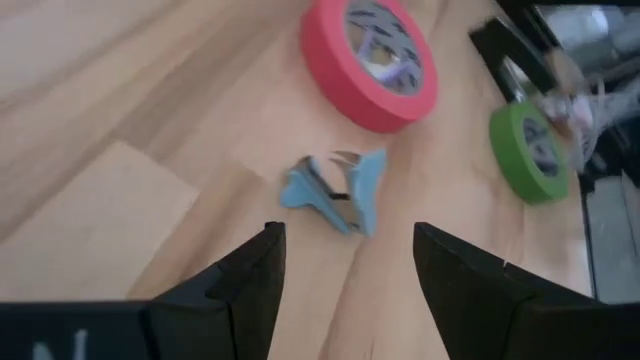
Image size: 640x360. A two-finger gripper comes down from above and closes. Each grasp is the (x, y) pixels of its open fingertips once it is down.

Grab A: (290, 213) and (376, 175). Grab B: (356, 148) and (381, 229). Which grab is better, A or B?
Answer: A

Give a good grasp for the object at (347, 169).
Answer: [[319, 247], [350, 142]]

